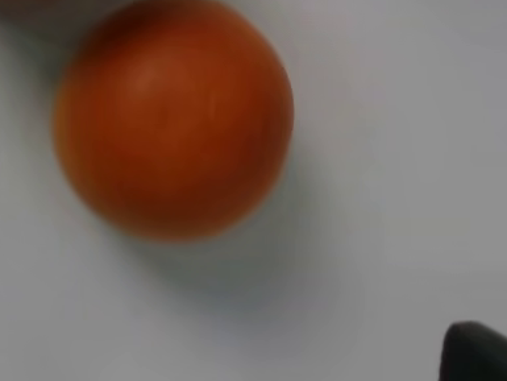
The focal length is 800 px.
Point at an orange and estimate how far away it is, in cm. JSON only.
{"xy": [175, 107], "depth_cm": 19.5}
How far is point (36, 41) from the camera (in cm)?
24.0
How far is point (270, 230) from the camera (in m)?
0.26
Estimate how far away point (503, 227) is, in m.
0.27
